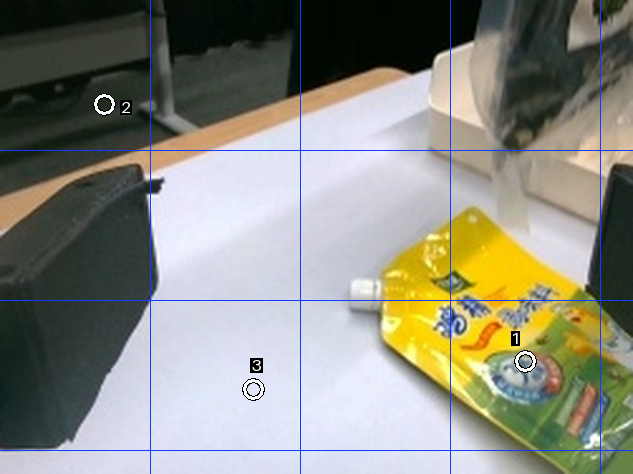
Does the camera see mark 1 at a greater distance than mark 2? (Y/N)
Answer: N.
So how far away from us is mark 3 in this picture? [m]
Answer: 0.31 m.
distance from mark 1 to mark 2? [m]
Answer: 2.15 m.
